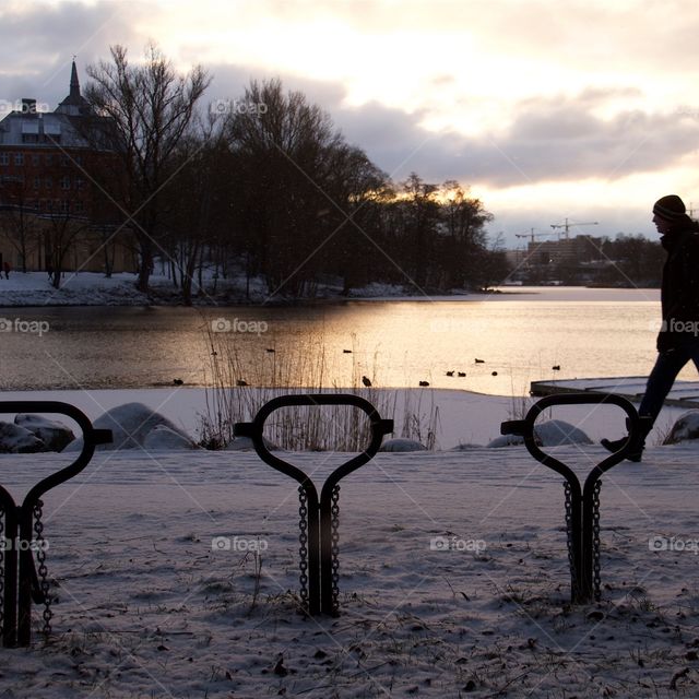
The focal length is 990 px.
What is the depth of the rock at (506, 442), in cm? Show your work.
Endpoints: (486, 445), (523, 441)
Actual size ≈ 35.9 cm
Apparent size = sqrt((523 - 486)^2 + (445 - 441)^2) = 37 px
Distance = focal length * actual size / apparent size = 990 * 35.9 / 37 = 960.6 cm
